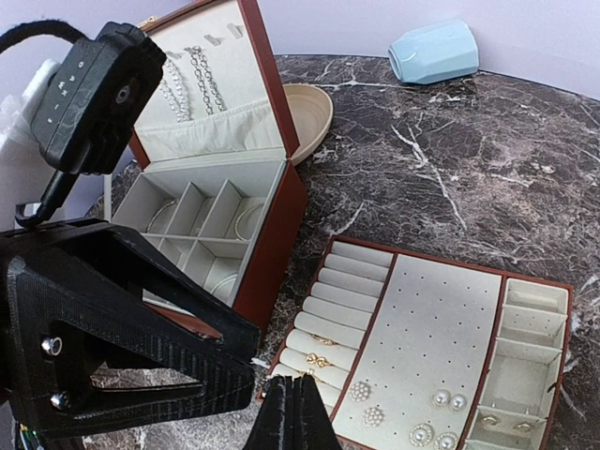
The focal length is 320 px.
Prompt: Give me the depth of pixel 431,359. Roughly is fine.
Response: 20 cm

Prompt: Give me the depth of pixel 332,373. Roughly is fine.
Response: 22 cm

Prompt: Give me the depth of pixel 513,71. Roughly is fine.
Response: 36 cm

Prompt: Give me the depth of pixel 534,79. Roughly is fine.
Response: 35 cm

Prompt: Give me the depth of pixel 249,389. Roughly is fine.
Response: 9 cm

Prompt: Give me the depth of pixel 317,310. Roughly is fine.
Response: 25 cm

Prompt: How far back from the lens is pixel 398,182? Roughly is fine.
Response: 32 cm

